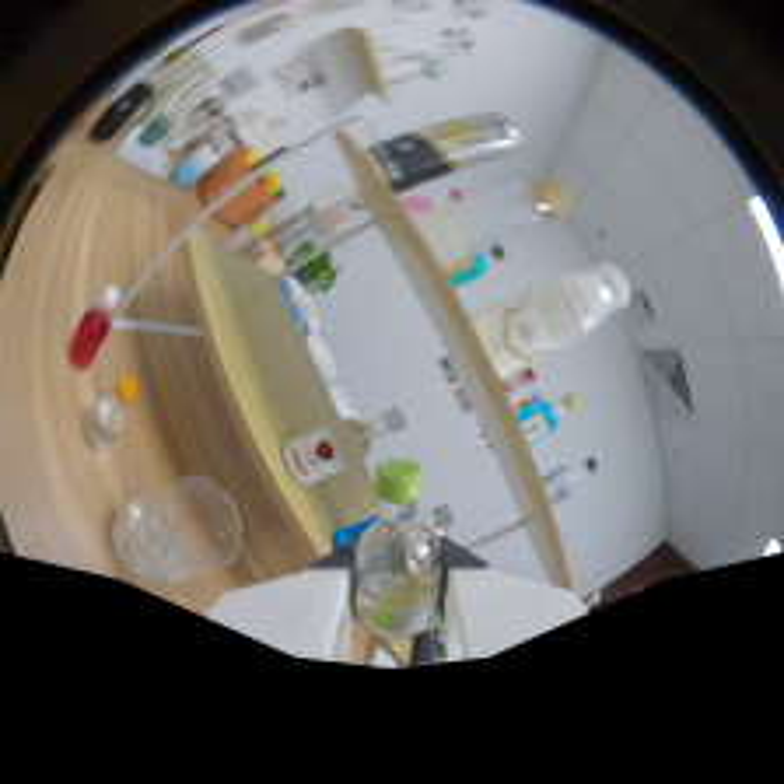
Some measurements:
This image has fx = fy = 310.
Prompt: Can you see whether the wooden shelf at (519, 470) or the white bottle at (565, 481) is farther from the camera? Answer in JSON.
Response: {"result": "white bottle"}

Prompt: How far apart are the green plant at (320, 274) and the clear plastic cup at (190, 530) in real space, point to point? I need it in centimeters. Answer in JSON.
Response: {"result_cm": 136.3}

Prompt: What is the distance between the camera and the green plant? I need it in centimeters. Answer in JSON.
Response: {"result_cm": 135.6}

